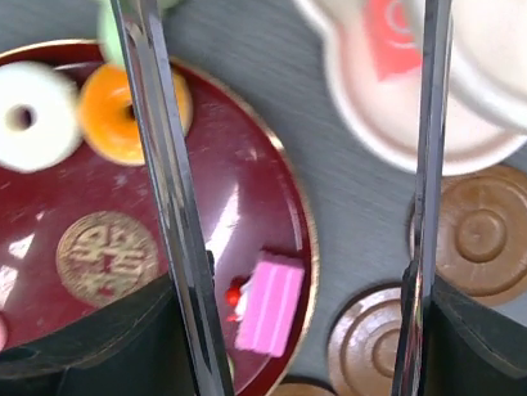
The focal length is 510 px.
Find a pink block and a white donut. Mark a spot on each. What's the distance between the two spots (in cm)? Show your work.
Pink block: pixel (271, 305), depth: about 34.8 cm
White donut: pixel (23, 116), depth: about 32.6 cm
Gap across the image: about 20.4 cm
Depth gap = 34.8 - 32.6 = 2.2 cm
Total distance = sqrt(gap across the image^2 + depth gap^2) = sqrt(20.4^2 + 2.2^2) = 20.5 cm
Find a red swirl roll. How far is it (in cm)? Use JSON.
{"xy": [390, 28], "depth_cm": 32.0}
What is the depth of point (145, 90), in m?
0.10
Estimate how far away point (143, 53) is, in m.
0.09
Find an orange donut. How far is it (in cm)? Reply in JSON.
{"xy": [120, 112], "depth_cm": 32.2}
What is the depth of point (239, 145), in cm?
35.8
